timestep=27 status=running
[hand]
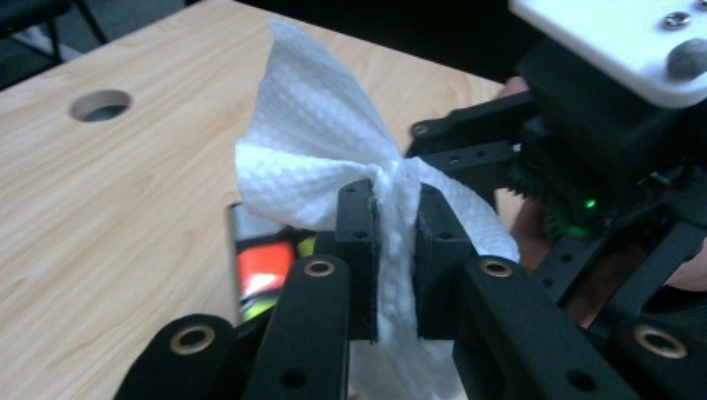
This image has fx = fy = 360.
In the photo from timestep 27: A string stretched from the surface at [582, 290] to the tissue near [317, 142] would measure 0.11 m.
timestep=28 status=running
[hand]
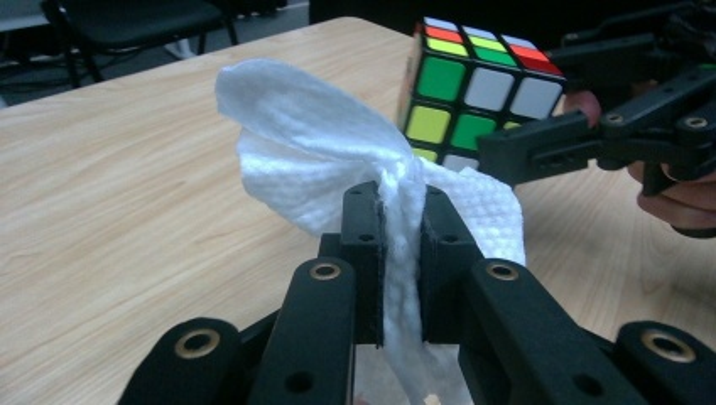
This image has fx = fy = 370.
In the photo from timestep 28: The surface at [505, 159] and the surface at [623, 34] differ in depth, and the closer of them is the surface at [505, 159].
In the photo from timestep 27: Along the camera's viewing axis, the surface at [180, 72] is 0.36 m out.
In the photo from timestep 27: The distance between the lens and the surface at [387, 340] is 0.09 m.
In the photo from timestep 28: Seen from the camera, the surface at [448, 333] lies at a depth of 0.08 m.
